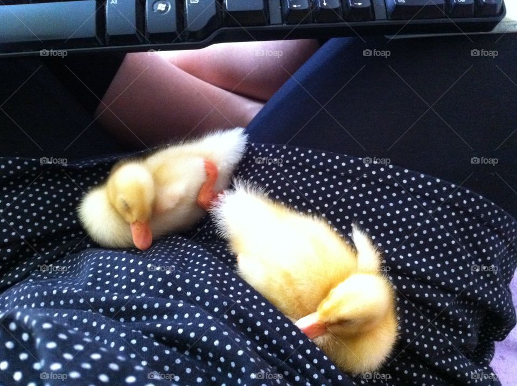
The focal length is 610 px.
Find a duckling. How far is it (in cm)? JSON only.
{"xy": [312, 276], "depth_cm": 32.1}
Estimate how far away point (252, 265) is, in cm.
32.6
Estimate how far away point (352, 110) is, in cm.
33.9
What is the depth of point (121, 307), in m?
0.283
